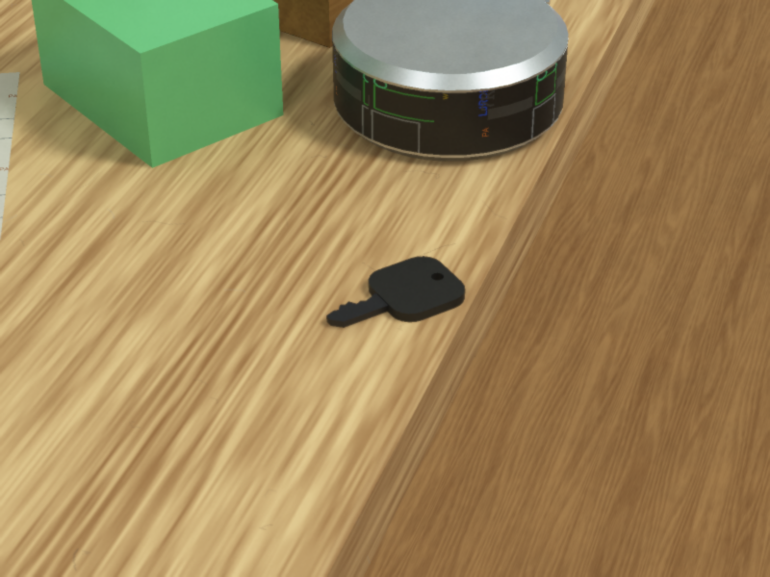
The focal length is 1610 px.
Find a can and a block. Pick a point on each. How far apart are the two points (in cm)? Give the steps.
Can: at (449, 74), depth: about 54.9 cm
Block: at (164, 68), depth: about 54.9 cm
Difference across the image: about 9.7 cm
Depth difference = 54.9 - 54.9 = 0.0 cm
Straight-line distance = sqrt(difference across the image^2 + depth difference^2) = sqrt(9.7^2 + 0.0^2) = 9.7 cm
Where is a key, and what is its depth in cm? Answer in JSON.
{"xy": [404, 293], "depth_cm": 50.2}
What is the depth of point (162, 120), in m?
0.559
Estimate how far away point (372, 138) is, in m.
0.571
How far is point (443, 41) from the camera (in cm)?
56.7
